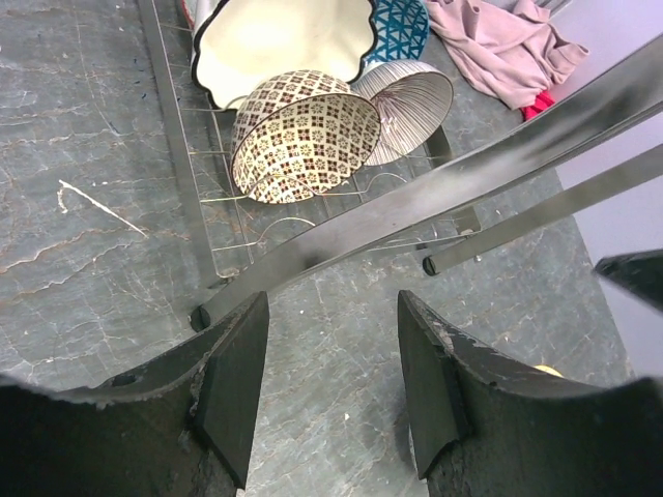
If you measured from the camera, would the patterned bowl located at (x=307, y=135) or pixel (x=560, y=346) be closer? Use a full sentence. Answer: Measured from the camera, the closer of the patterned bowl located at (x=307, y=135) and pixel (x=560, y=346) is the patterned bowl located at (x=307, y=135).
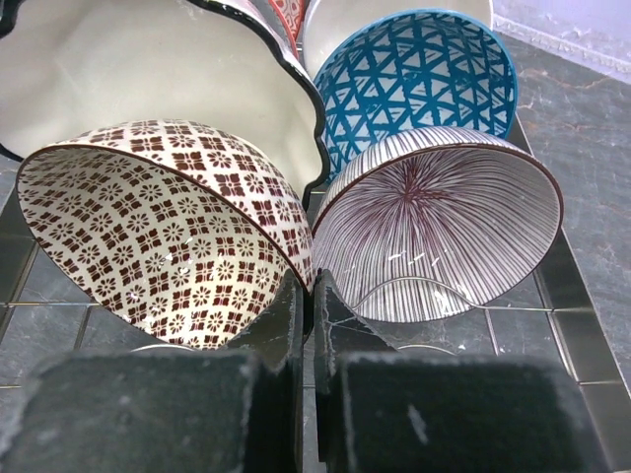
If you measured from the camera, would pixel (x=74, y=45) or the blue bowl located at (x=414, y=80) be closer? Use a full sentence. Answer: Measured from the camera, the closer of pixel (x=74, y=45) and the blue bowl located at (x=414, y=80) is pixel (x=74, y=45).
